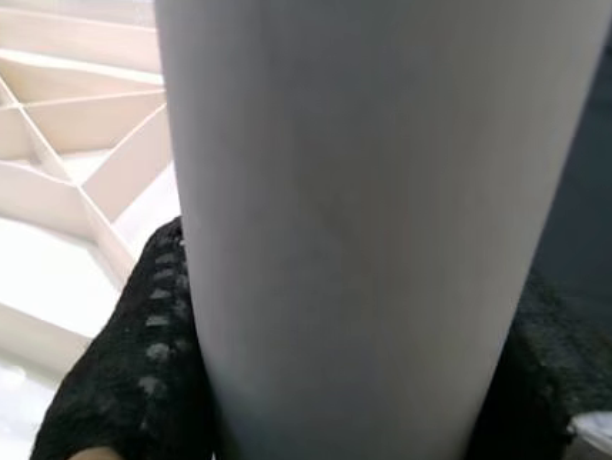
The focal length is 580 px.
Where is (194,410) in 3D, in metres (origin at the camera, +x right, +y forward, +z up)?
(-0.012, 0.062, -0.019)

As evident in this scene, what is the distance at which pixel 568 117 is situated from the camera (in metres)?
0.053

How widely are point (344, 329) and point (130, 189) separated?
230 millimetres

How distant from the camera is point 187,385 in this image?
6.1 centimetres

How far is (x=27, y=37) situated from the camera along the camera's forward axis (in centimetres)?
37.7

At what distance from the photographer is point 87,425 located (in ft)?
0.177

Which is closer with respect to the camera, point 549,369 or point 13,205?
point 549,369

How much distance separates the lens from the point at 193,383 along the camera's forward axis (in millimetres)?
62

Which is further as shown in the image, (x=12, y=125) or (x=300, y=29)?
(x=12, y=125)

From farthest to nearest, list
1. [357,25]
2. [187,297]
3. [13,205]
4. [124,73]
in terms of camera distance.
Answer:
[124,73] → [13,205] → [187,297] → [357,25]

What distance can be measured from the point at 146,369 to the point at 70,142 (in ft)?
0.857

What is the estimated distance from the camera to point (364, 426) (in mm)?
58

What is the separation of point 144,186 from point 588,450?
9.61 inches

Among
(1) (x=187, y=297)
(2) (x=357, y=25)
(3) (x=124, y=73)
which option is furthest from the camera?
(3) (x=124, y=73)

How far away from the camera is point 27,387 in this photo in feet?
0.614

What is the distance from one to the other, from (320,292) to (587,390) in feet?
0.095

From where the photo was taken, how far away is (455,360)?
2.21 inches

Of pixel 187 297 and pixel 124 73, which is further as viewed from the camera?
pixel 124 73

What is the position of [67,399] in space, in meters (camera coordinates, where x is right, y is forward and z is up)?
(-0.024, 0.056, -0.017)

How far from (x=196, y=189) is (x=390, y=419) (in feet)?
0.096

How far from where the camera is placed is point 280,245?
5.1 centimetres

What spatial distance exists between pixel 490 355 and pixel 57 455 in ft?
0.140

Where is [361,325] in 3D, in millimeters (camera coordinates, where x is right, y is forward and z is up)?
(5, 52, -8)
